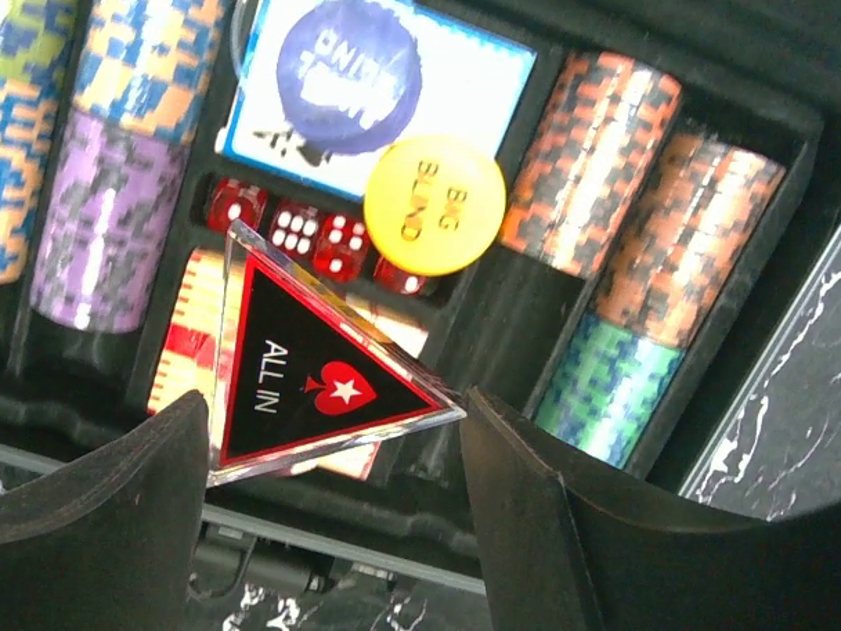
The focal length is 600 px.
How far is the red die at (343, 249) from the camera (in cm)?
22.5
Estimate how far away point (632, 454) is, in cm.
23.7
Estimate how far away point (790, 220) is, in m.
0.209
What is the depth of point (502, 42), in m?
0.194
